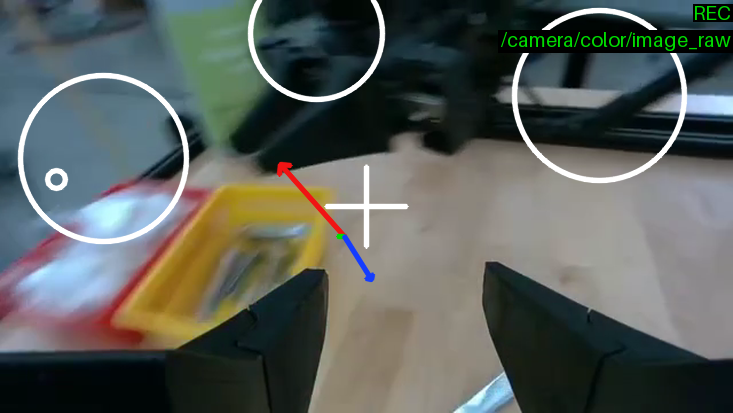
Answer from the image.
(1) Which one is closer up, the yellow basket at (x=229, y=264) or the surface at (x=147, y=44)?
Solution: the yellow basket at (x=229, y=264)
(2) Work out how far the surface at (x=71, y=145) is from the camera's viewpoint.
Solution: 2532mm
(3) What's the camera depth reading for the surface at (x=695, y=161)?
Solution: 414mm
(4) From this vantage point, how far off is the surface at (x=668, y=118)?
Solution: 449mm
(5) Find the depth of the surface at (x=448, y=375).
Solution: 254mm
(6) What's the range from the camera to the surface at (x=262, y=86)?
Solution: 457mm
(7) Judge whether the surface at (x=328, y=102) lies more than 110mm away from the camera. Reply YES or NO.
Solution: YES
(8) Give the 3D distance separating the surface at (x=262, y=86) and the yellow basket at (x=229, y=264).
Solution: 233mm
